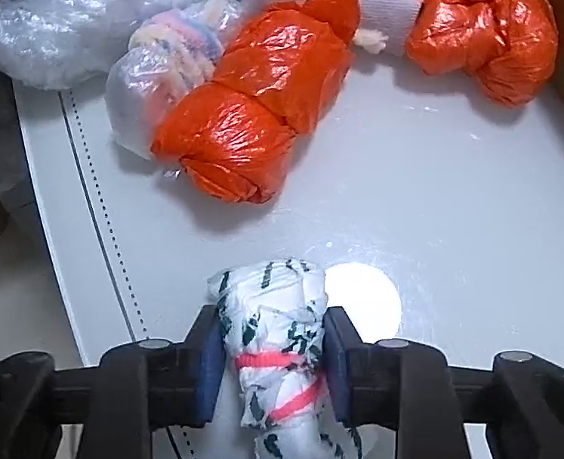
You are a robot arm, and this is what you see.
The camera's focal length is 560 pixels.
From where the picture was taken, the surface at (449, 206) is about 17.3 cm away.
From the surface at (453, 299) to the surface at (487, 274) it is 1.4 cm.
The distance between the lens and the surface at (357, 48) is 18.5 cm.
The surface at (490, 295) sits 16.6 cm from the camera.
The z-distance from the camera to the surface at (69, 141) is 17.6 cm.
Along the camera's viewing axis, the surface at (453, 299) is 16.6 cm out.
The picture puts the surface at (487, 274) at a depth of 16.8 cm.
